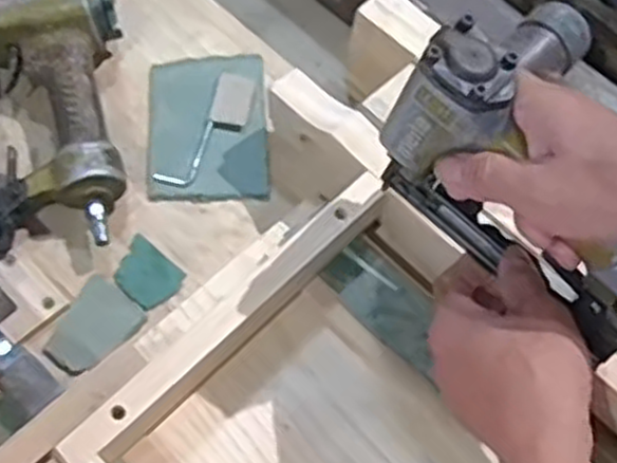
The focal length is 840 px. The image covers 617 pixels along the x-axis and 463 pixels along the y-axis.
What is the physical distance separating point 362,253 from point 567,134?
8.09 inches

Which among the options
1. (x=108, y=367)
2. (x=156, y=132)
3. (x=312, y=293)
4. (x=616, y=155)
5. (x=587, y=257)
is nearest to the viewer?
(x=616, y=155)

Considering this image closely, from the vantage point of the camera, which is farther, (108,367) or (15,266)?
(15,266)

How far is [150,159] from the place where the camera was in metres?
0.65

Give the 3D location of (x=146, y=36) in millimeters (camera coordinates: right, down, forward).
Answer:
(-137, -164, 701)

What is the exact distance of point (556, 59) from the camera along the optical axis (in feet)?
1.86

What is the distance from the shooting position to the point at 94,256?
60.5cm

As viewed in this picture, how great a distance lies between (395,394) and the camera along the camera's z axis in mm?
560

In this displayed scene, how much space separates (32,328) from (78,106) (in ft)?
0.55

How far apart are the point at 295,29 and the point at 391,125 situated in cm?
26.8

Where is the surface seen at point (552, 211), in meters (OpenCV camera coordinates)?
(0.119, -0.010, 0.415)

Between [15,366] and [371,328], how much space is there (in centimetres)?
23.2

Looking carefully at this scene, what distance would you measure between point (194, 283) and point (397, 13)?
0.25 m

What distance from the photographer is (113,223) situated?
61.8 cm

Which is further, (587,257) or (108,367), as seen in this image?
(108,367)

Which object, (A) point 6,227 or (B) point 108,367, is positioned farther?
(A) point 6,227

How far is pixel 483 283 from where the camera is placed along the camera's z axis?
1.708 ft

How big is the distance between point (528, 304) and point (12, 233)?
35.8 cm

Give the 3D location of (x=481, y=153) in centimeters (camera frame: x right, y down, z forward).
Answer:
(9.3, -4.2, 45.4)

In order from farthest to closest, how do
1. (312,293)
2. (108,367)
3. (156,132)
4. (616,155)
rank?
(156,132) → (312,293) → (108,367) → (616,155)

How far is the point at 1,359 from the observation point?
50.9cm

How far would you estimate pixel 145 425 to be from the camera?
49.6 centimetres

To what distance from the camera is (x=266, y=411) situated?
55.1cm
